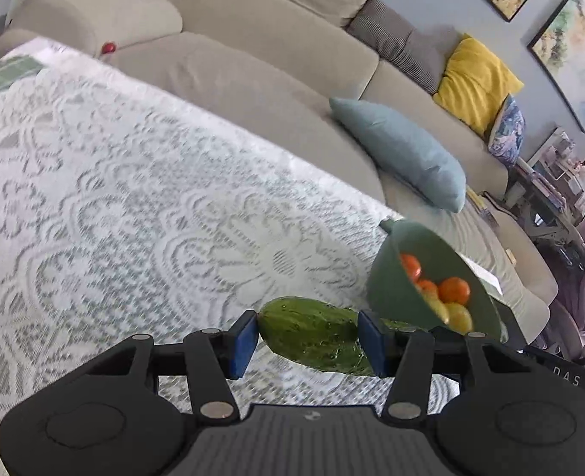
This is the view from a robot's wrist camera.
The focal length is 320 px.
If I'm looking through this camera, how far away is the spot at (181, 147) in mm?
385mm.
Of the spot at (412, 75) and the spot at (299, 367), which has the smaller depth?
The spot at (299, 367).
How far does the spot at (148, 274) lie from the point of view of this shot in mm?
238mm.
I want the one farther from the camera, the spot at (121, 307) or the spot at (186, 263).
The spot at (186, 263).
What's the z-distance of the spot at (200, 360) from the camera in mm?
83mm.
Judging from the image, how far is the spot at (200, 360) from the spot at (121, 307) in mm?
158mm.
